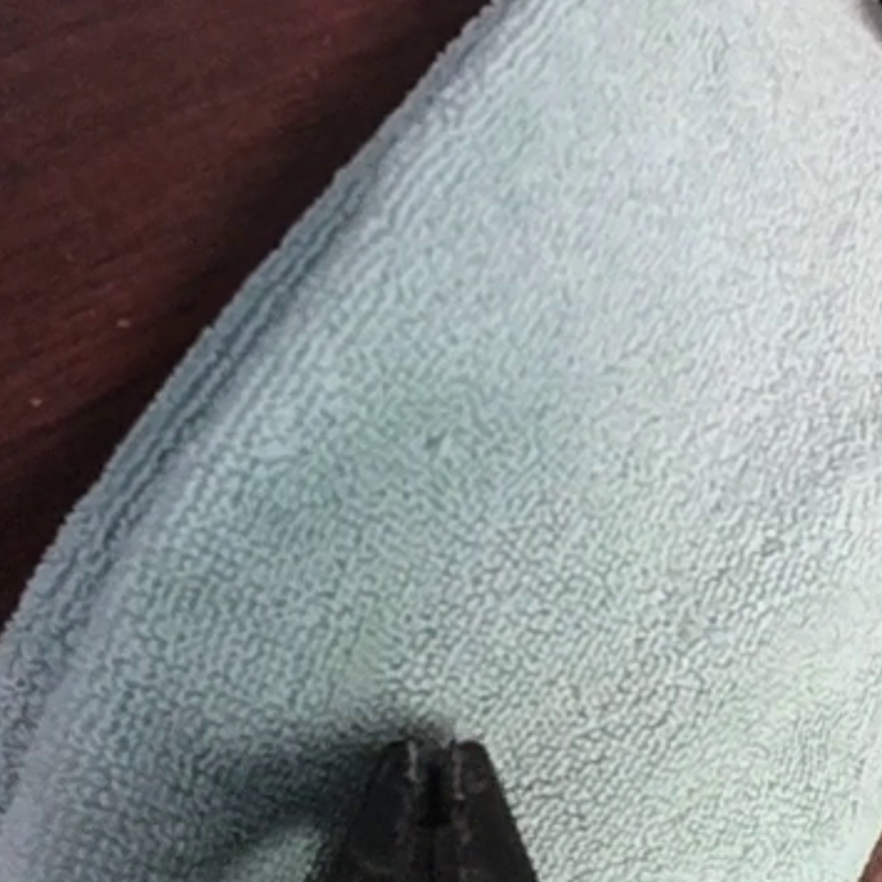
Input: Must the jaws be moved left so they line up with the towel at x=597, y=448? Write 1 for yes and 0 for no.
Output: 0
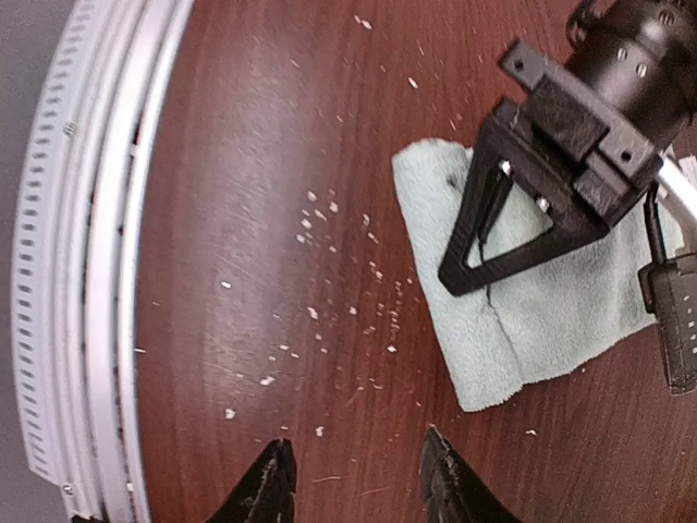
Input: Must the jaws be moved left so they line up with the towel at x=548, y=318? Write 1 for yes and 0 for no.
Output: 0
